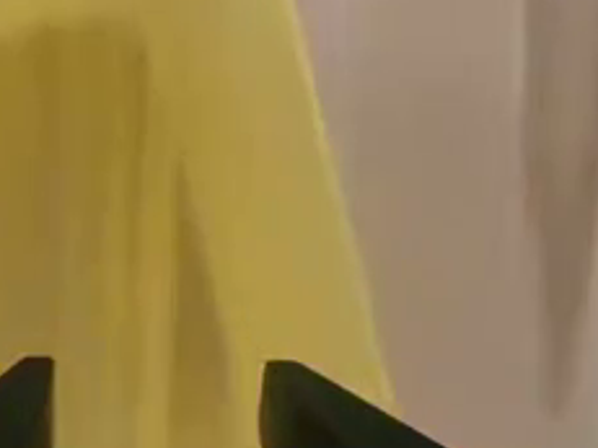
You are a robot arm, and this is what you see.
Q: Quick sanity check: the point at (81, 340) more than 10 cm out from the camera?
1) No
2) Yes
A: 2
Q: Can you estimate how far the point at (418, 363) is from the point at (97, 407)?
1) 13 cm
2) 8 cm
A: 2
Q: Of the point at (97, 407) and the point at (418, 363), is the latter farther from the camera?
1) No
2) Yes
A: 2
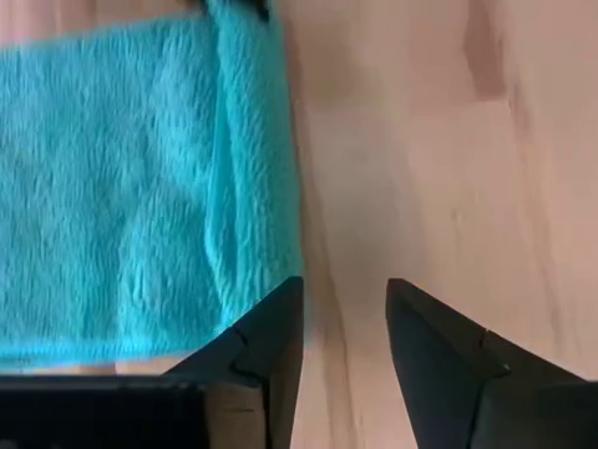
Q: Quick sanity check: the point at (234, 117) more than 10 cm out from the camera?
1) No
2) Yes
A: 2
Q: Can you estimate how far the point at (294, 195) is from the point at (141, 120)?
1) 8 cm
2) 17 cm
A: 1
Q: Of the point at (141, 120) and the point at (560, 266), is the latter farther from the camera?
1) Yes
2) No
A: 2
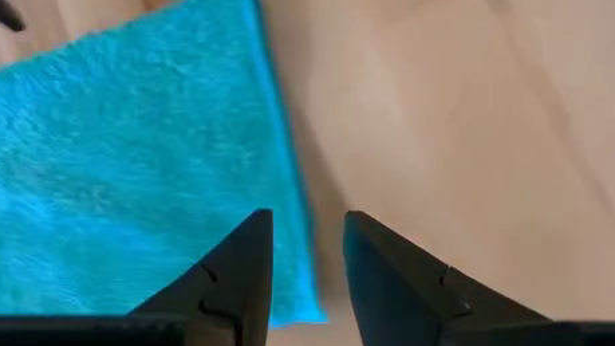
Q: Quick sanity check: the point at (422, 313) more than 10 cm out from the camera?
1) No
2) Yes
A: 1
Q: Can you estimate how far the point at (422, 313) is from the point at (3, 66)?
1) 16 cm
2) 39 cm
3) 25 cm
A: 3
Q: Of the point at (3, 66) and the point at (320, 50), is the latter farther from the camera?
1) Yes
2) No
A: 2
